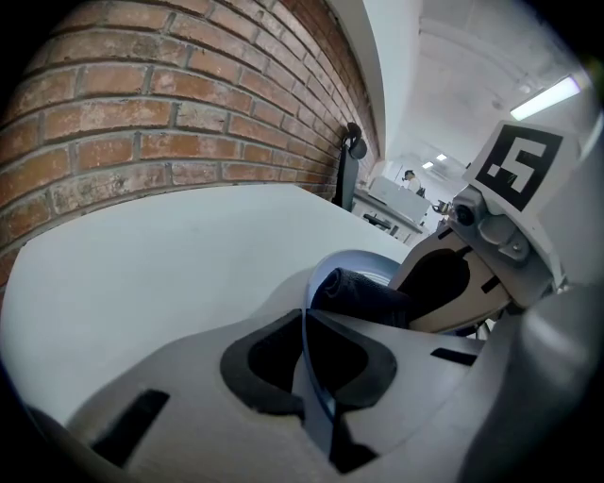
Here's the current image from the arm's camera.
Q: At what distance from the camera does the point at (232, 148) appear, in inches?
A: 11.8 inches.
Q: In this picture, how far from the camera is the dark cloth at (368, 294), in inches?
A: 4.3 inches.
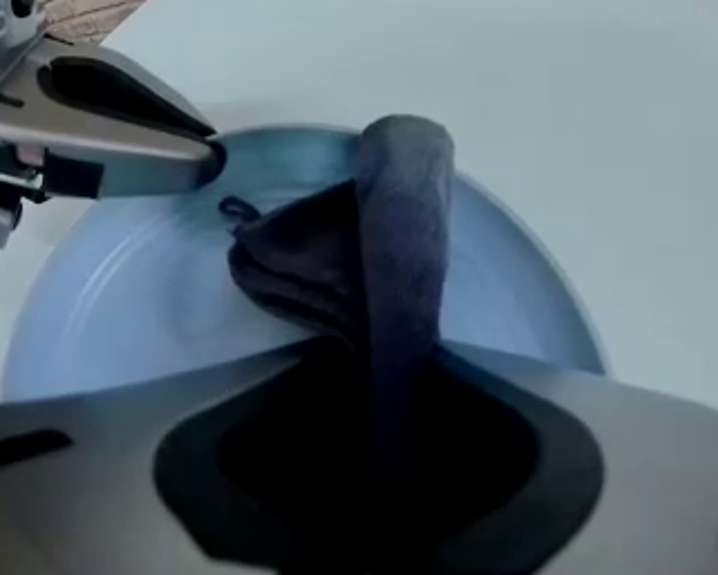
Q: At what distance from the camera does the point at (654, 303) appear, in inches?
A: 4.9 inches.
Q: In this picture, how far from the camera is the point at (150, 153), in inches?
A: 4.6 inches.
